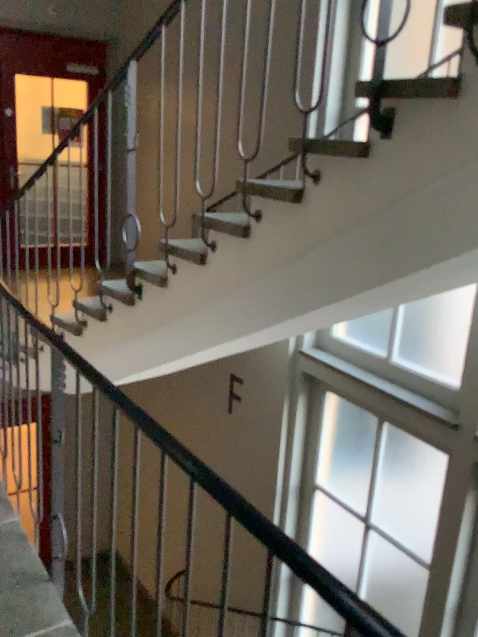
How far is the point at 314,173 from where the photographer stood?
218 centimetres

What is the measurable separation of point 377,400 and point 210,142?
2.75 m

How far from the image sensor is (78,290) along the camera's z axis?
364 centimetres

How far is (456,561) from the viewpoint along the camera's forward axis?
13.6ft

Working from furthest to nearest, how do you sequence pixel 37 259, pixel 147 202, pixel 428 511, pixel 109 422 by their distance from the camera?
pixel 428 511
pixel 37 259
pixel 147 202
pixel 109 422

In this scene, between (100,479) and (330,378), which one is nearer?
(100,479)

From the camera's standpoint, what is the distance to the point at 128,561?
5.99ft

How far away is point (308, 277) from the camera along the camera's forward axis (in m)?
2.46

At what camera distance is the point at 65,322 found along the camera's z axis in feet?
12.2

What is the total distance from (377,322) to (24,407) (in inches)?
109

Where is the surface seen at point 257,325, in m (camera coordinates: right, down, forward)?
(0.09, 0.03, 3.04)

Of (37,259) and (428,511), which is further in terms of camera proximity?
(428,511)

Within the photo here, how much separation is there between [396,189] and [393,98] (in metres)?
0.25

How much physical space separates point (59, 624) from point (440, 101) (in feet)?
6.48

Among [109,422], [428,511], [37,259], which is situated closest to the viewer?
[109,422]

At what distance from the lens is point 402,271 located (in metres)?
2.37

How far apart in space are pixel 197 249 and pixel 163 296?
0.40 meters

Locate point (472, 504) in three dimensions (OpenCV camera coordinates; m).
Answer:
(1.44, 1.15, 4.04)

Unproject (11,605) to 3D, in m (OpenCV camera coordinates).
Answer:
(-0.77, 0.97, 2.23)

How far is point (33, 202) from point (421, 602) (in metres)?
3.57

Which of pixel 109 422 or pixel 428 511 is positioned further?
pixel 428 511

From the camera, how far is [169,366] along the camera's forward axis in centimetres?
363

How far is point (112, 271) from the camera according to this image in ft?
11.1
